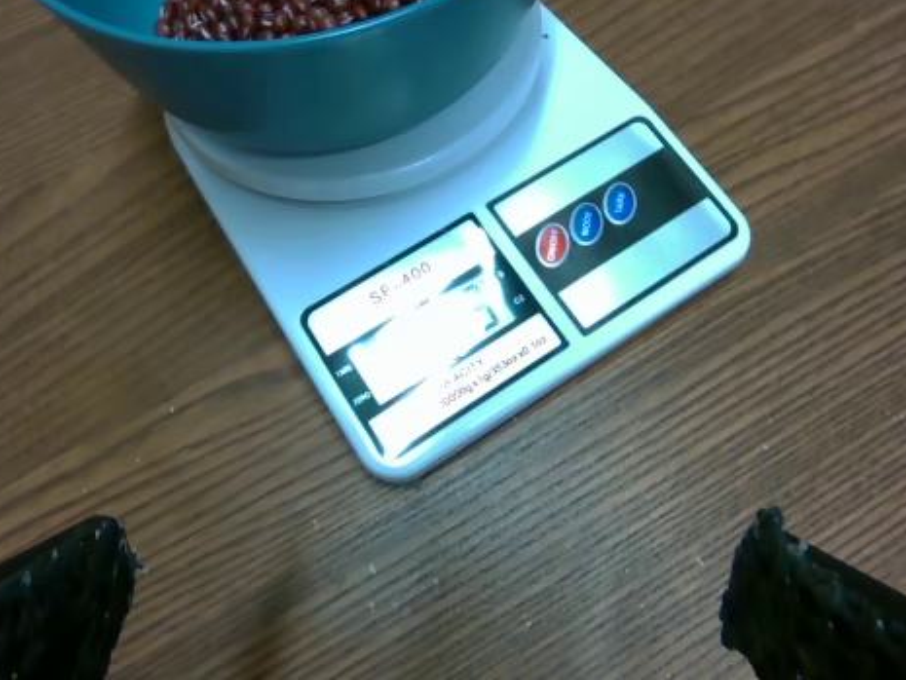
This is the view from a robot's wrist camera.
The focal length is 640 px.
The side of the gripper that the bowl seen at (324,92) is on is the left.
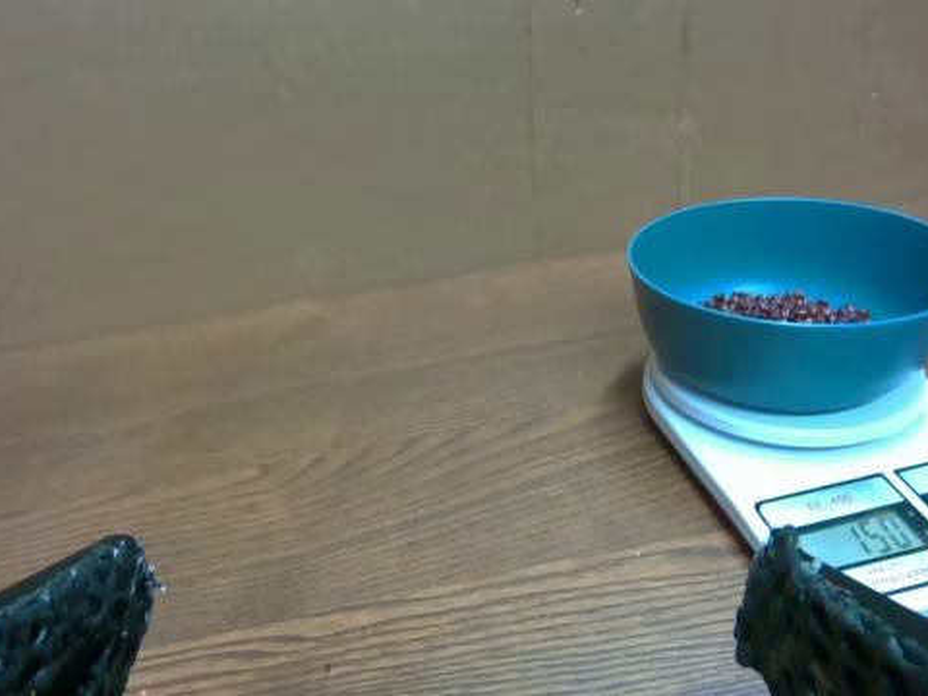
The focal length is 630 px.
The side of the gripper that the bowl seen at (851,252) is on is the right.
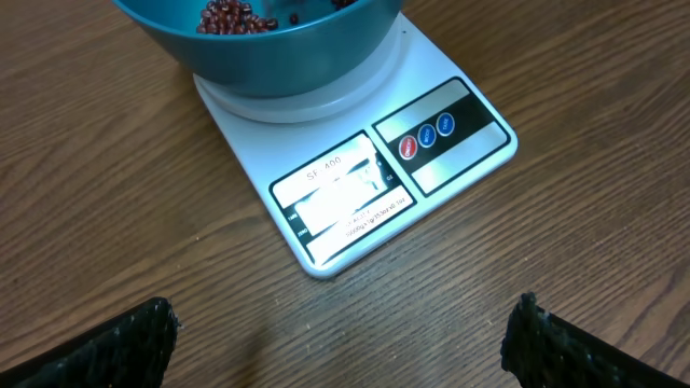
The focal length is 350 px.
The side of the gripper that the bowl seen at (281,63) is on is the left.
